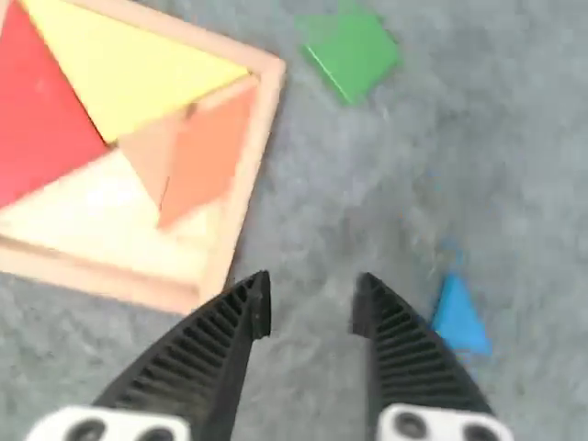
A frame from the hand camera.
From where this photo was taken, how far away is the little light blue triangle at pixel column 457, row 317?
approximately 212 mm

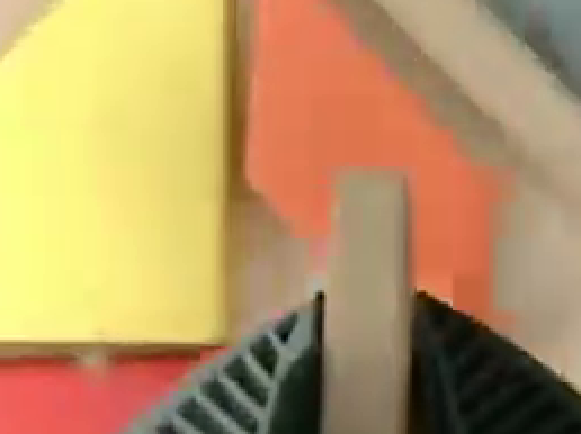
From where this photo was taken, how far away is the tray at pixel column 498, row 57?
approximately 130 mm

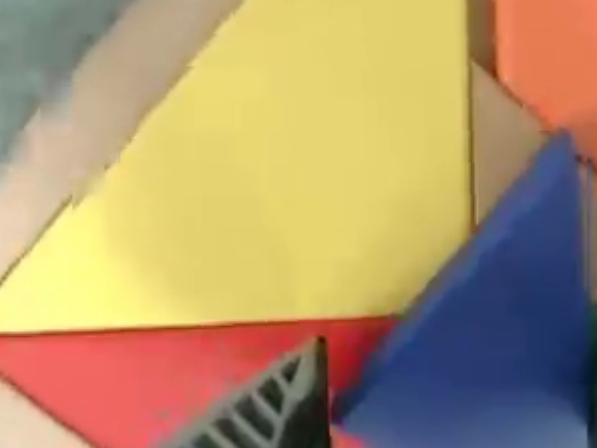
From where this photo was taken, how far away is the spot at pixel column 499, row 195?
approximately 111 mm

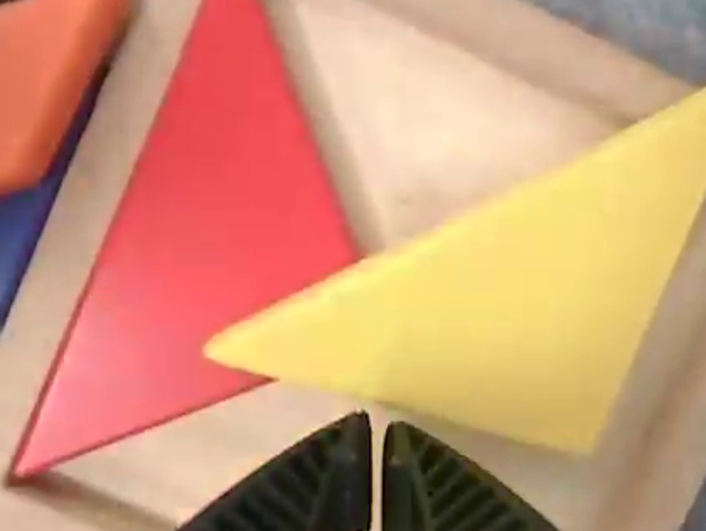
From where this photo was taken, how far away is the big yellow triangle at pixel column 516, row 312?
approximately 139 mm

